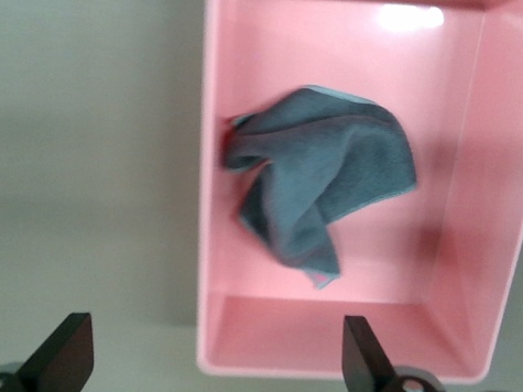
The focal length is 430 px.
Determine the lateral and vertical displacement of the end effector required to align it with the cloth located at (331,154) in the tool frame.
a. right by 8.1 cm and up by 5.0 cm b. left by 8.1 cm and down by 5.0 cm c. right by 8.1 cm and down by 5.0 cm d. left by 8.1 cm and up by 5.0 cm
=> a. right by 8.1 cm and up by 5.0 cm
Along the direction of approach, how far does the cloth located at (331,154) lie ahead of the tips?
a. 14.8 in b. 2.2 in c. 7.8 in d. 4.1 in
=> c. 7.8 in
